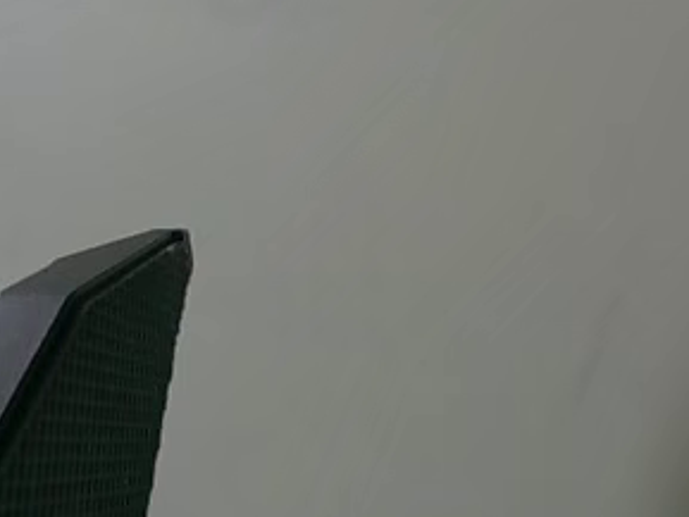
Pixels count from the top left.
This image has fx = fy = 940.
Operator: From this vantage point, how far off is the surface at 87,487?
Robot: 7.7 cm.
Operator: From this vantage point, how far off is the surface at 232,53?
Robot: 24.3 cm.
Operator: From this vantage point, how far off is the surface at 587,306?
Robot: 16.0 cm.
Operator: From this vantage point, how far off is the surface at 578,487?
Robot: 14.0 cm.
Operator: From this vantage point, how far off is the surface at 75,403?
Robot: 7.4 cm.
Operator: From this vantage point, how far off is the surface at 578,389?
Robot: 15.1 cm.
Operator: Report the depth value at the surface at 361,5.
Robot: 23.9 cm.
Operator: Estimate how far the surface at 75,403 lies from the surface at 87,487 in the physical scene.
Robot: 0.8 cm.
